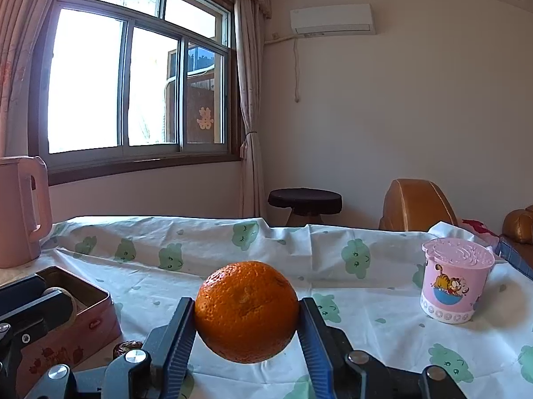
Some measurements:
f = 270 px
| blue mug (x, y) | Not in frame. |
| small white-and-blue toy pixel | No small white-and-blue toy visible. |
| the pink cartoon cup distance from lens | 24 cm. |
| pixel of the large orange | <246, 312> |
